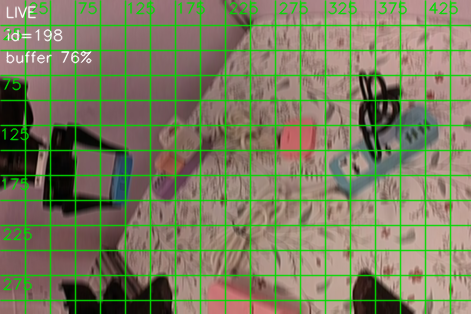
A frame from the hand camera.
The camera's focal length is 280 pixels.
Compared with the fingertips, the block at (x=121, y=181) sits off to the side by 17 cm left.
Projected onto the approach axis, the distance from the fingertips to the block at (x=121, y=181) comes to 20 cm.
